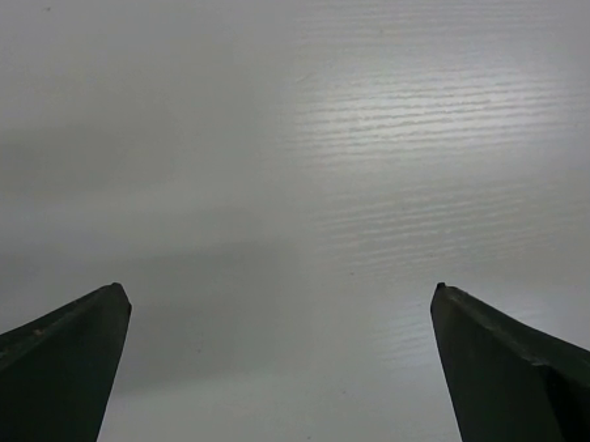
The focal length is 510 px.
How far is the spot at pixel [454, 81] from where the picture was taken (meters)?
0.266 meters.

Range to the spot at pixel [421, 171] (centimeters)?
Depth: 27.0 centimeters.

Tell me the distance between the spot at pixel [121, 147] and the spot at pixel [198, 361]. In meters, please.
Looks like 0.117 meters.

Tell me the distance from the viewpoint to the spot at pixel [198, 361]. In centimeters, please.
Maybe 27.0 centimeters.

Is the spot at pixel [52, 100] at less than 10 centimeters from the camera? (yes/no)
no

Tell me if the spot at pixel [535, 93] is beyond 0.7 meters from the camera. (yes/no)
no

